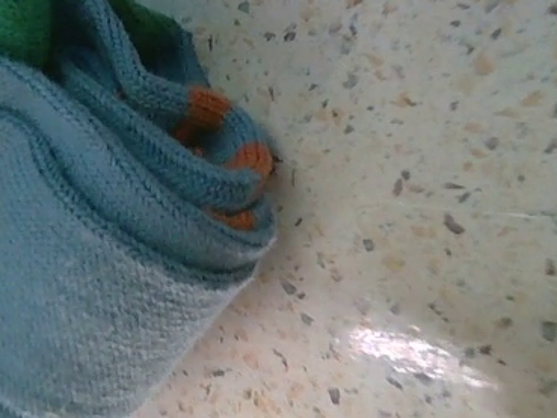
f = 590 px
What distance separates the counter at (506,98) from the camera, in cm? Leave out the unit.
9.3
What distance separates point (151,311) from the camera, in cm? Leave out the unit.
10.3
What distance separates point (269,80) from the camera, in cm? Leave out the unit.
11.9
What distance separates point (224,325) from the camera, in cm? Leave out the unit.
13.9
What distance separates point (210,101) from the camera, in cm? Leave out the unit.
11.6
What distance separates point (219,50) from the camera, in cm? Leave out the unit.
12.5
